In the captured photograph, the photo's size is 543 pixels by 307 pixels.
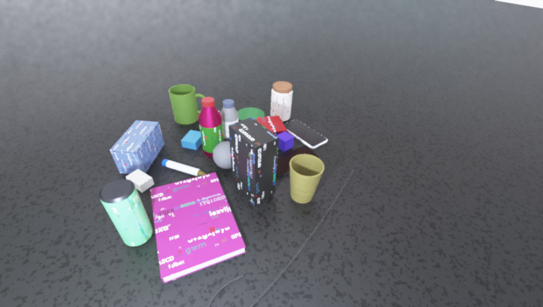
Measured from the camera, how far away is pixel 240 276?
0.452 m

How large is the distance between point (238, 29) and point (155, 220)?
1.572 metres

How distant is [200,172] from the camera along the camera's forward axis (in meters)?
0.634

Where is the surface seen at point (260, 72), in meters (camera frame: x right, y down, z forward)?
(-0.051, -0.370, 1.178)

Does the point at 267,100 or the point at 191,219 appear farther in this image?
the point at 267,100

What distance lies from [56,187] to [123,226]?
286 mm

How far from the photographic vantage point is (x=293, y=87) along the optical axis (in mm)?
1073

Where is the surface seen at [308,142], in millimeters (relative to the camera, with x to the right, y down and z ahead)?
(109, -31, 761)

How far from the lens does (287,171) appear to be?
663mm

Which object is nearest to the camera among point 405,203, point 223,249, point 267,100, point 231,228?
point 223,249

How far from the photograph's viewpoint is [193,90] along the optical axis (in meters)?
0.814

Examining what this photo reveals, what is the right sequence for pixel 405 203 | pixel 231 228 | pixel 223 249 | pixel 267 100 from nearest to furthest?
pixel 223 249 → pixel 231 228 → pixel 405 203 → pixel 267 100

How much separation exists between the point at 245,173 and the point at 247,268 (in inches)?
7.36

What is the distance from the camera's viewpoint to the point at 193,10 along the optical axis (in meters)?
2.131

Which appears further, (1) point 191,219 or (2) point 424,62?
(2) point 424,62

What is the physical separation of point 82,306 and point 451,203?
0.765 meters

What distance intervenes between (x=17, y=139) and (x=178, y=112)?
440mm

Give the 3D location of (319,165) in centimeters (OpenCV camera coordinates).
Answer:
(10.6, 2.8, 57.1)

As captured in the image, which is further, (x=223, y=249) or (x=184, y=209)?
(x=184, y=209)

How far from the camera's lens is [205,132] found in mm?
654

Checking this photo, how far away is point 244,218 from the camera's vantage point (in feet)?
1.814

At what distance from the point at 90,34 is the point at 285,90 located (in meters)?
1.406

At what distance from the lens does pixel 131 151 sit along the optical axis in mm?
592
